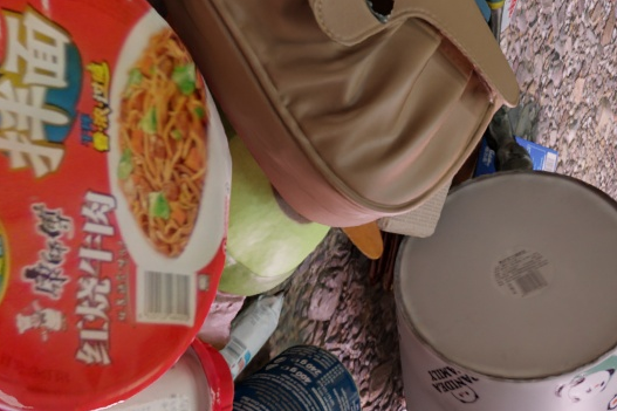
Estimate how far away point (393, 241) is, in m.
0.846
